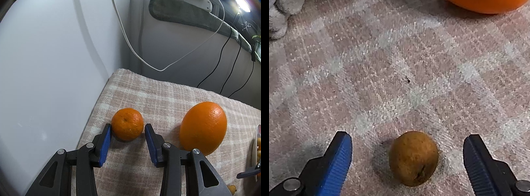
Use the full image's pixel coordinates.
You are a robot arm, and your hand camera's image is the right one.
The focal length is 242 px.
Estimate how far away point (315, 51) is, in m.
0.18
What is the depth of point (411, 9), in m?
0.19
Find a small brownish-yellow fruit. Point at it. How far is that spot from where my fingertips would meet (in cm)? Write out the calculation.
Where the fingertips would meet: pixel (407, 143), depth ~ 12.9 cm
Small brownish-yellow fruit: pixel (413, 159), depth ~ 11.7 cm
Ahead = object depth - fingertip depth = 11.7 - 12.9 = -1.2 cm
Right of the fingertips ~ 0.3 cm
Down from the fingertips ~ 0.5 cm
Total distance = sqrt(ahead**2 + right**2 + down**2) = sqrt((-1.2)**2 + 0.3**2 + 0.5**2) = 1.3 cm
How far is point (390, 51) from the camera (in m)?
0.17
